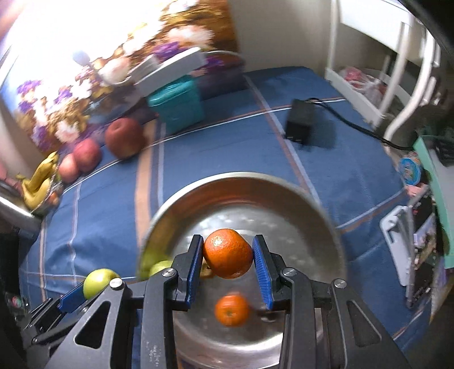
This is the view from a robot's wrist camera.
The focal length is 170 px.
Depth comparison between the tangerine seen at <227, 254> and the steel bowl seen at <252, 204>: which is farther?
the steel bowl

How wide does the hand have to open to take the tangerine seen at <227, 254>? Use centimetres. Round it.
around 3 centimetres

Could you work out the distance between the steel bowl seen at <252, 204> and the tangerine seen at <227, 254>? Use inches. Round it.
around 5 inches

